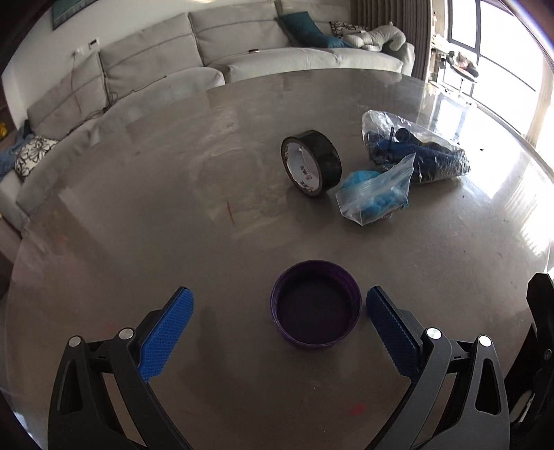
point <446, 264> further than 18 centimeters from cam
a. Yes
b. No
b. No
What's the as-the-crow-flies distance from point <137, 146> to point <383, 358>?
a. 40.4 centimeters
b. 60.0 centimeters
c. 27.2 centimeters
a. 40.4 centimeters
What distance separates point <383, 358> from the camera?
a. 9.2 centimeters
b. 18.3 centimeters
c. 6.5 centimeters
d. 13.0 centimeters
a. 9.2 centimeters
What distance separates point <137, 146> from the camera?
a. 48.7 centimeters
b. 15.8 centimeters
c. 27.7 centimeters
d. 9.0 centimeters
c. 27.7 centimeters
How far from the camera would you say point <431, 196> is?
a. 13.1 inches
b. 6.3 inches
b. 6.3 inches
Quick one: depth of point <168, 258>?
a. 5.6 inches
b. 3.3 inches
a. 5.6 inches
